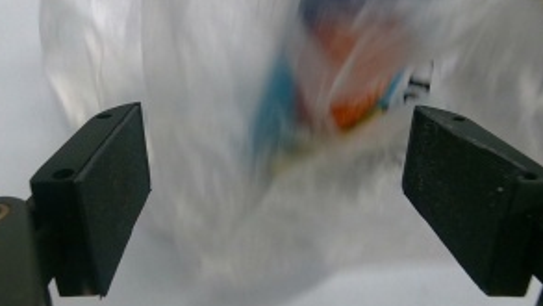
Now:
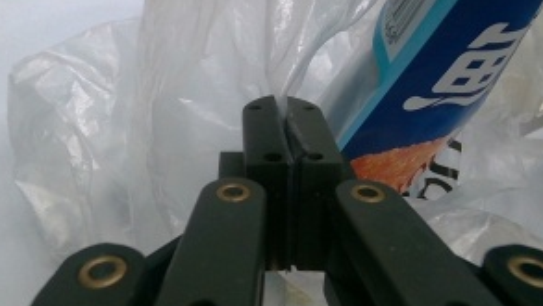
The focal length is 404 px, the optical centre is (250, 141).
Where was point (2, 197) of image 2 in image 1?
[34, 96]
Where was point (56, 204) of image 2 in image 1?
[76, 96]
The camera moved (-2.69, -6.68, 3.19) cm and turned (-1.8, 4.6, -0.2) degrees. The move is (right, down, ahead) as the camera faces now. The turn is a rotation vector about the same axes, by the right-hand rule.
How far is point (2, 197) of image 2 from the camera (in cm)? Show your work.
In image 1: (34, 96)
Lens distortion: small
Corrected for the turn = (34, 96) rotated by (1.8, -4.6, 0.2) degrees = (-11, 80)
Disparity in y = 80 - 197 = -117 px
Pixels from centre = 80 - 141 = -61 px
Depth = (focal length * move down - pixels from centre * move ahead) / disparity = (404 * (-6.68) - (-61) * 3.19) / (-117) = (-2698.72 - (-194.59)) / (-117) = -2504.13 / (-117) = 21.4 cm
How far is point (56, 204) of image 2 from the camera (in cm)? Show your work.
In image 1: (76, 96)
Lens distortion: small
Corrected for the turn = (76, 96) rotated by (1.8, -4.6, 0.2) degrees = (35, 80)
Disparity in y = 80 - 204 = -124 px
Pixels from centre = 80 - 141 = -61 px
Depth = (focal length * move down - pixels from centre * move ahead) / disparity = (404 * (-6.68) - (-61) * 3.19) / (-124) = (-2698.72 - (-194.59)) / (-124) = -2504.13 / (-124) = 20.2 cm
